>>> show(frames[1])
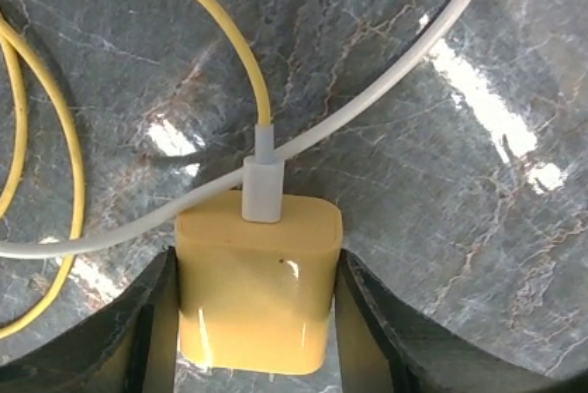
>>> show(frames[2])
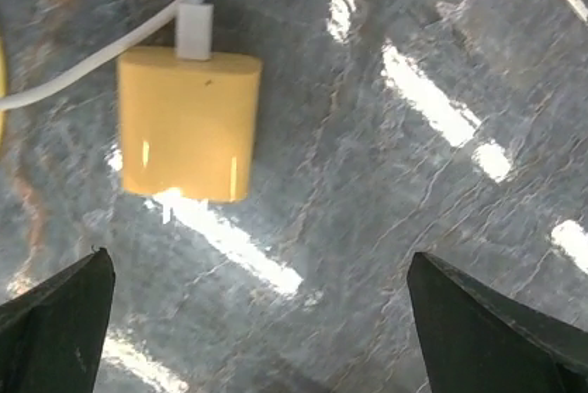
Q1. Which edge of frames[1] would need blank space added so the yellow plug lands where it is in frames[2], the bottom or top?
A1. bottom

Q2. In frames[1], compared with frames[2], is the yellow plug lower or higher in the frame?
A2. lower

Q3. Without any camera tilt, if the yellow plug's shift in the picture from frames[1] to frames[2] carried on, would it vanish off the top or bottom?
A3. top

